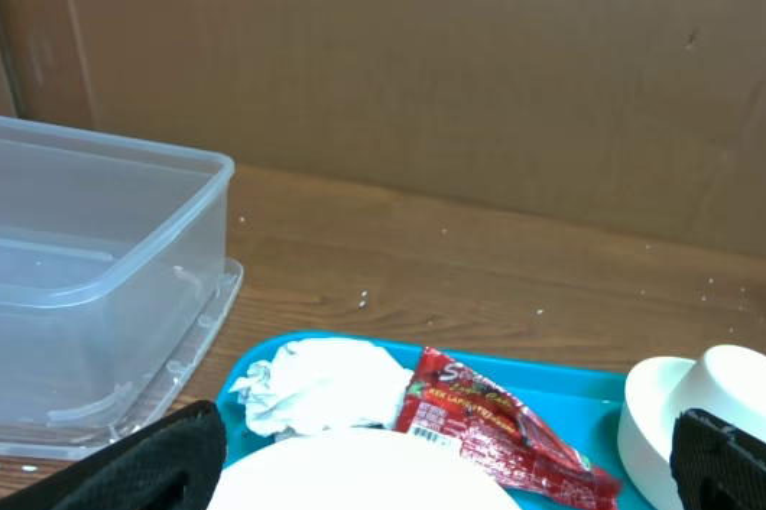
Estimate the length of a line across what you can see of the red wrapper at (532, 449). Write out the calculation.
Actual span ≈ 13.3 cm
Edges: (410, 386), (617, 494)
Span in pixels = √((617 - 410)² + (494 - 386)²) = 233 px
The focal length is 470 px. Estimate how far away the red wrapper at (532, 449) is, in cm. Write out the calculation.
Depth = focal length · actual span / span in pixels = 470 · 13.3 / 233 = 26.8 cm
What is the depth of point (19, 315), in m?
0.20
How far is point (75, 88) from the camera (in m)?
0.56
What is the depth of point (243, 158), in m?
0.60
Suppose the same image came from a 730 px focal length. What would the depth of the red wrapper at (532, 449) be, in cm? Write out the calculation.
Depth = focal length · actual span / span in pixels = 730 · 13.3 / 233 = 41.7 cm
